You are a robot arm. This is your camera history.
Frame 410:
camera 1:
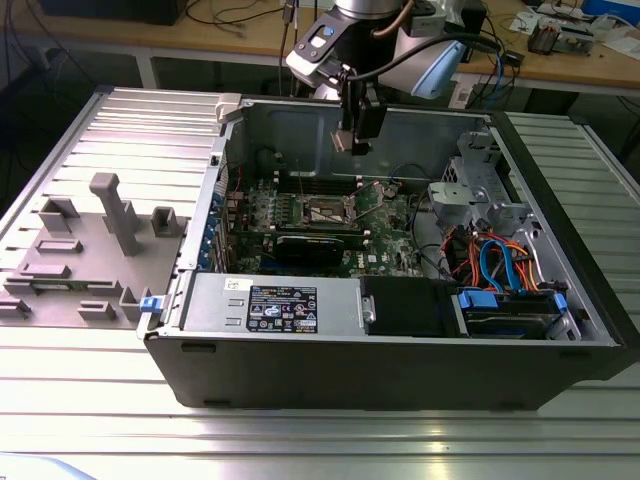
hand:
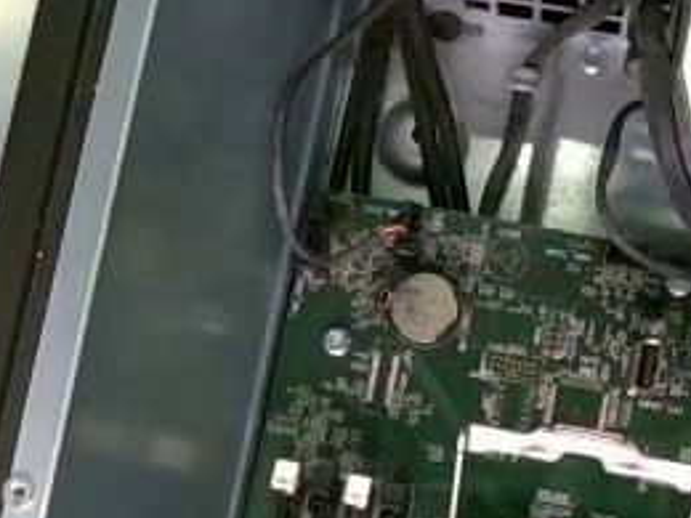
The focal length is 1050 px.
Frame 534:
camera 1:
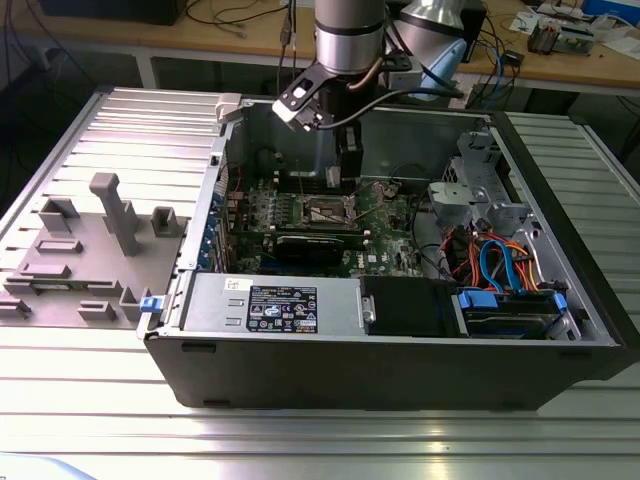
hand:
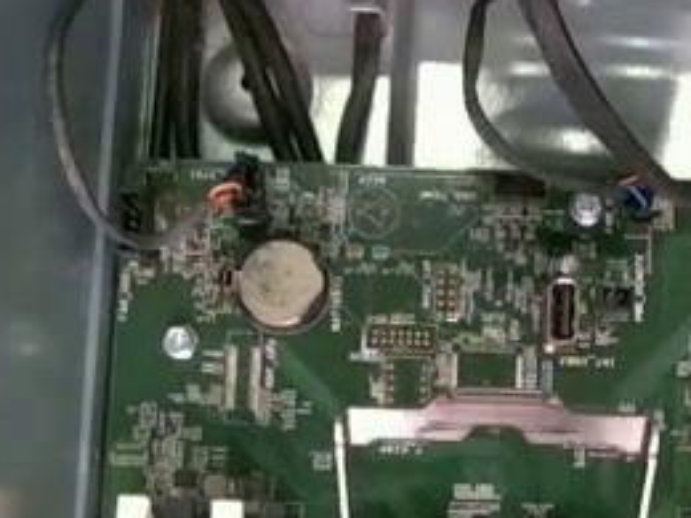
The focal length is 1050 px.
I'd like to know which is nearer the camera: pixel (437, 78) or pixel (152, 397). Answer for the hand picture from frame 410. pixel (152, 397)
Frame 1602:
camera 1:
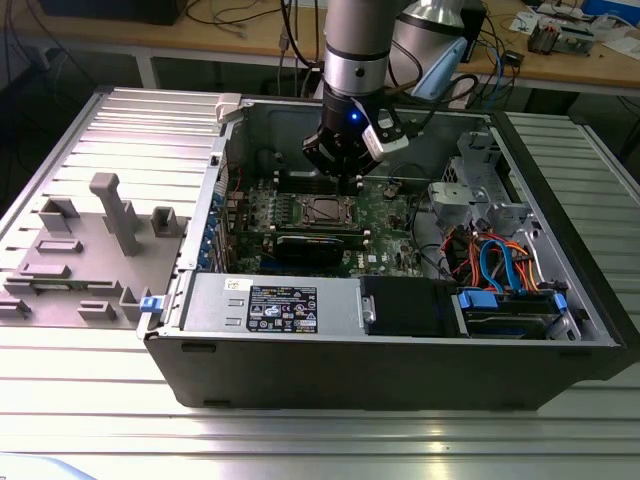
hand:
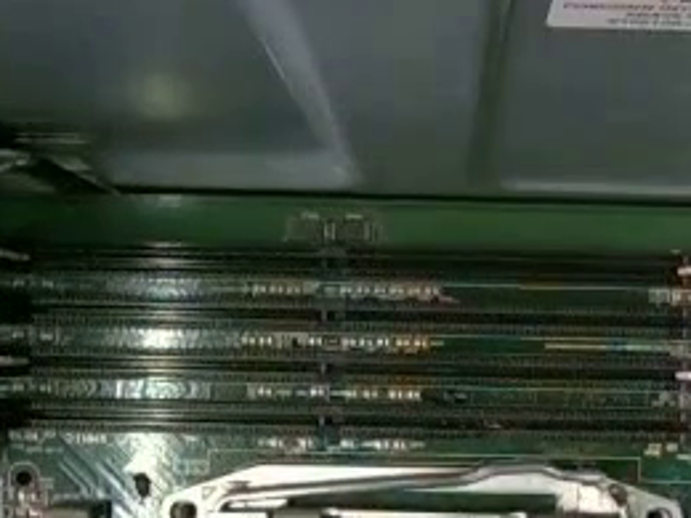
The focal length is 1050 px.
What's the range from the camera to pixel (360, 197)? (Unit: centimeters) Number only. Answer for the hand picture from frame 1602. 21.1
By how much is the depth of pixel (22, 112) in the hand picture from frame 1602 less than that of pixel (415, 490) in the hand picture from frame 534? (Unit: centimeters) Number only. 6.3
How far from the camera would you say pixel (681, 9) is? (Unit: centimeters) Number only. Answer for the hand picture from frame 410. 24.0
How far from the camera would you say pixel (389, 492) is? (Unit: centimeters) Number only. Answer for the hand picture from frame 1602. 20.5
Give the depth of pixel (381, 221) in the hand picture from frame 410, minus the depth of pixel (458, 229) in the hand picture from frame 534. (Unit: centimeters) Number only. 6.3
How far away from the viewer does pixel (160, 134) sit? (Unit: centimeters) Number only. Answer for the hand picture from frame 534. 27.5
